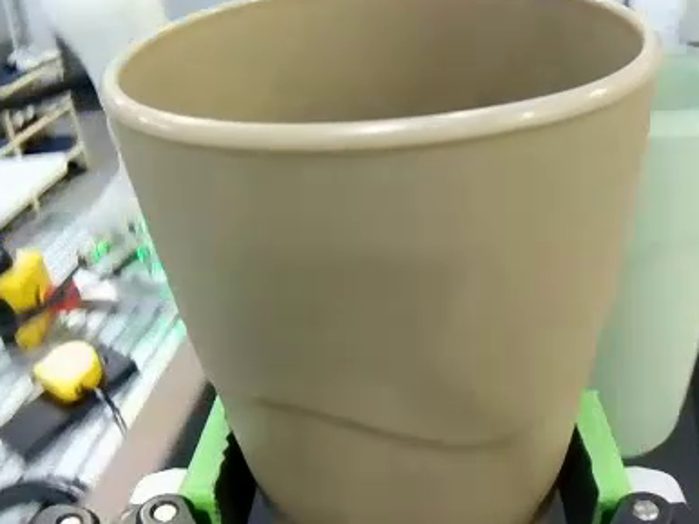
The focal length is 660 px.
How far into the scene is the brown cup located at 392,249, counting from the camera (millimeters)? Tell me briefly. About 68 mm from the camera.
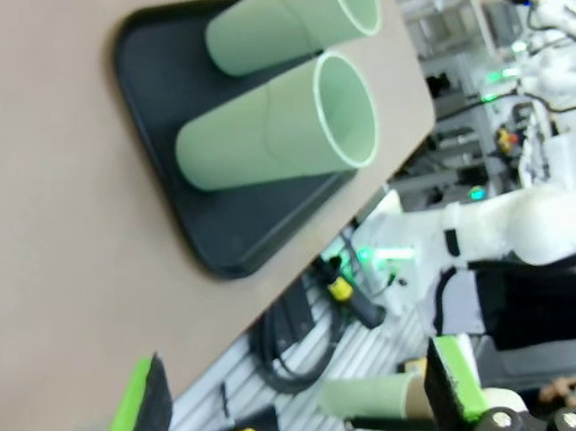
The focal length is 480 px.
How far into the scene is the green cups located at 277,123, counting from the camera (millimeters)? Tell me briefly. About 331 mm from the camera.
